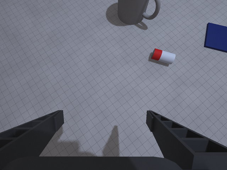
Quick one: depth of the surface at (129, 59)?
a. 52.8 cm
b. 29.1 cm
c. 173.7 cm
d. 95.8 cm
b
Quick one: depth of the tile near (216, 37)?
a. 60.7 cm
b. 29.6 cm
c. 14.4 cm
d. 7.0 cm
b
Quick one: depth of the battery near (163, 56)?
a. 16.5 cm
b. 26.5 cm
b
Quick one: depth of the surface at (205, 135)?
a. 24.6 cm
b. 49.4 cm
a
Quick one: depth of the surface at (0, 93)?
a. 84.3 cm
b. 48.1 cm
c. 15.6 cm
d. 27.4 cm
d
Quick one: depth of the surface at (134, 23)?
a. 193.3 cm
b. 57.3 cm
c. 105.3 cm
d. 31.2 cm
d
